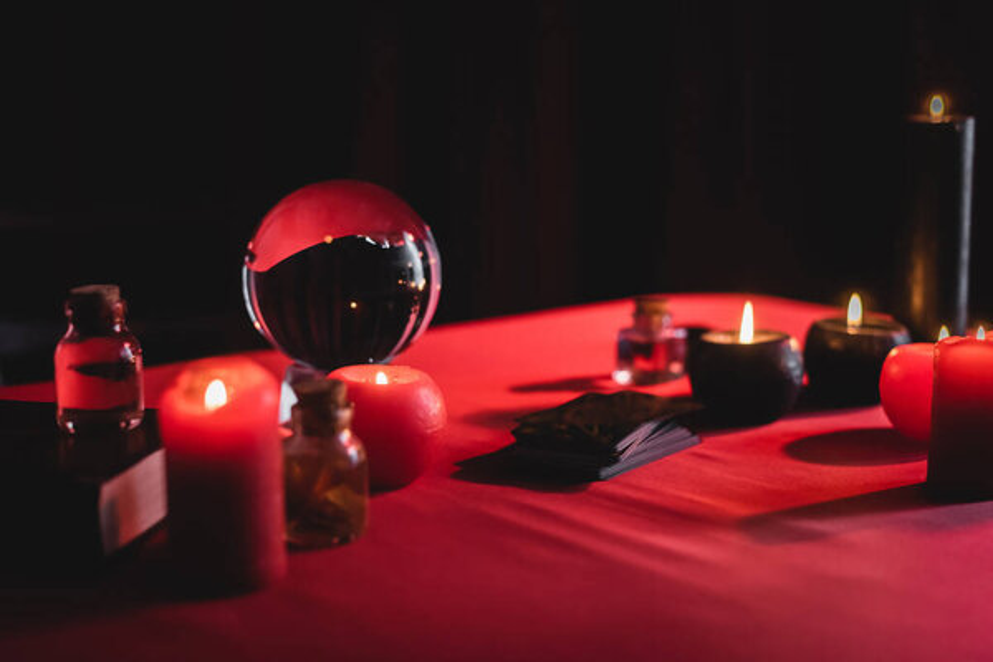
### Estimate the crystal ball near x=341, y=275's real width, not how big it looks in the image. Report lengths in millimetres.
That'd be about 116 mm.

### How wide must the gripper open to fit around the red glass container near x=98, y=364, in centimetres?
It measures about 4.7 cm.

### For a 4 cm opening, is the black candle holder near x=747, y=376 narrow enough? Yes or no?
No

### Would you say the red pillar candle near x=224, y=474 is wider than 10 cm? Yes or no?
No

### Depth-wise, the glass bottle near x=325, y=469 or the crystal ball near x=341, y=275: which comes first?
The glass bottle is in front.

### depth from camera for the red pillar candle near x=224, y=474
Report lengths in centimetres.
That's 77.9 cm.

